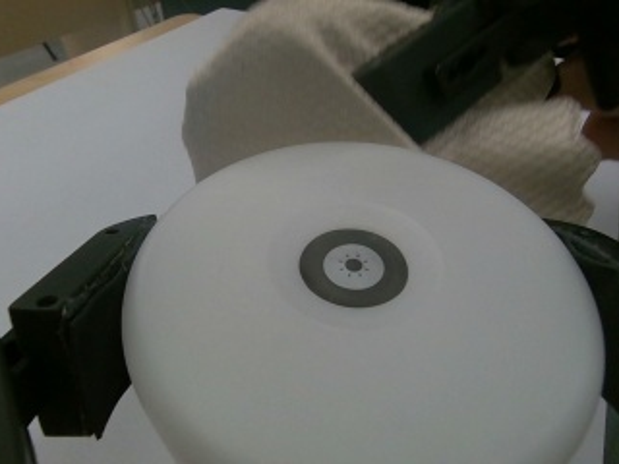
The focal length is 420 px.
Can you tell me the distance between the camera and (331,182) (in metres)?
0.086

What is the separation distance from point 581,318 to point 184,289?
63 millimetres

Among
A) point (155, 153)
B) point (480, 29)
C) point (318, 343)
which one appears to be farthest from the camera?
point (155, 153)

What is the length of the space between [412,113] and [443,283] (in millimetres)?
53

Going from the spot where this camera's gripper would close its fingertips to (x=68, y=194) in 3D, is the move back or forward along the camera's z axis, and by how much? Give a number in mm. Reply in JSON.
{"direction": "forward", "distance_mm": 177}

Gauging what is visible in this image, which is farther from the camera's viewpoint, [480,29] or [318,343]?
[480,29]

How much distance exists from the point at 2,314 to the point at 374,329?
0.754 feet

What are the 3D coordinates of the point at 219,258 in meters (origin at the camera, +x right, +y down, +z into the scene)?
(-0.016, 0.005, 0.073)

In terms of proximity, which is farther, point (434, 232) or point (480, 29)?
point (480, 29)

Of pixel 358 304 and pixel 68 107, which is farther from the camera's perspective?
pixel 68 107

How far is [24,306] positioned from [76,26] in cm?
174.4

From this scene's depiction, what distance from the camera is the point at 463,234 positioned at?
0.076 metres

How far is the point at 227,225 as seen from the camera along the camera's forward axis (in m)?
0.079

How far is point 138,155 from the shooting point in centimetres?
32.1

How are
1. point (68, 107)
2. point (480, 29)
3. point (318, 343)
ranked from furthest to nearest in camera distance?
point (68, 107) > point (480, 29) > point (318, 343)

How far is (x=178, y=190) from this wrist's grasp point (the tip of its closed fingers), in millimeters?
205

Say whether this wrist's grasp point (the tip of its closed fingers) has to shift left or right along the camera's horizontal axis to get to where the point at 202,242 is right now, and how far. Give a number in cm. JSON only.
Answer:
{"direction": "left", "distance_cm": 2.7}

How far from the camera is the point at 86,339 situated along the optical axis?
0.069 meters

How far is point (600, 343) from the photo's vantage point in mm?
65

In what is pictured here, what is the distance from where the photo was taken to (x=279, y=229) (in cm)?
7.8

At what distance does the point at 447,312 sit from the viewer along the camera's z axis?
2.60 inches

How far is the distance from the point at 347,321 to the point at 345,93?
62mm

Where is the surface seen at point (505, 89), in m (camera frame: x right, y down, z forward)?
(0.052, -0.038, 0.112)

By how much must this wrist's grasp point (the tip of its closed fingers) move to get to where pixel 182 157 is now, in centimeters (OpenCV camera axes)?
(-10.4, -5.9, 20.6)

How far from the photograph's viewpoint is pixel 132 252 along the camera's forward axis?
85 mm

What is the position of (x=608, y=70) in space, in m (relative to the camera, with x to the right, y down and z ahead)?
(0.082, -0.044, 0.117)

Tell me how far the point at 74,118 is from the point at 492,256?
0.391m
